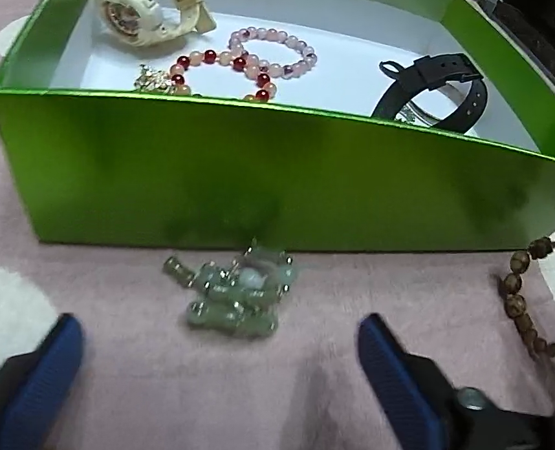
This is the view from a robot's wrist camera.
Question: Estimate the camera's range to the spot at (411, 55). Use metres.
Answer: 0.310 metres.

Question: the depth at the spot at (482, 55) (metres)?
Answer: 0.253 metres.

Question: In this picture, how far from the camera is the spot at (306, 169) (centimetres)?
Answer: 12.0 centimetres.

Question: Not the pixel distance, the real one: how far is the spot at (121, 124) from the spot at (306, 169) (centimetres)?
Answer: 5.6 centimetres.

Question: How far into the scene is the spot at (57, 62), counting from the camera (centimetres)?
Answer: 13.3 centimetres.

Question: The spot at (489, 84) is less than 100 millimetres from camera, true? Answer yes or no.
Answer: No.

